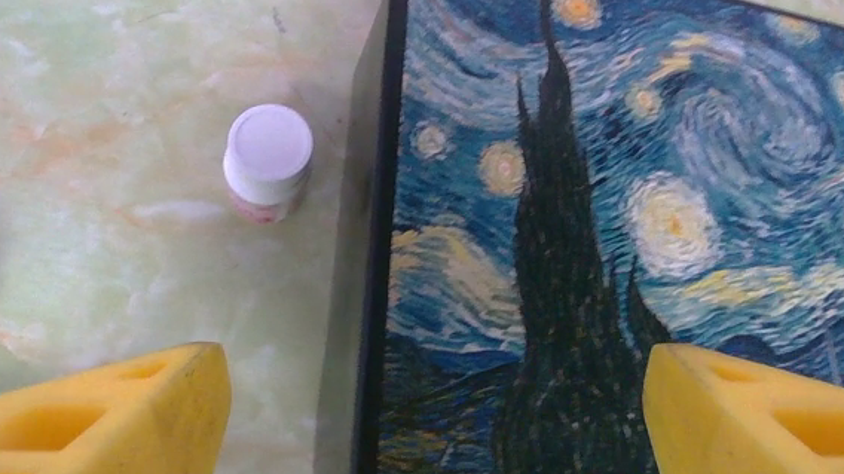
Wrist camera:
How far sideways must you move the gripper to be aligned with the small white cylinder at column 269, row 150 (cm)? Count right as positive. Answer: -5.1
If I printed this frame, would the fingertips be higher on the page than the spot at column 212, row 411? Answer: yes
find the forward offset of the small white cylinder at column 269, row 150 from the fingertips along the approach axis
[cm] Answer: 8.5
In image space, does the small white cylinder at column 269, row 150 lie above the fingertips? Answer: yes
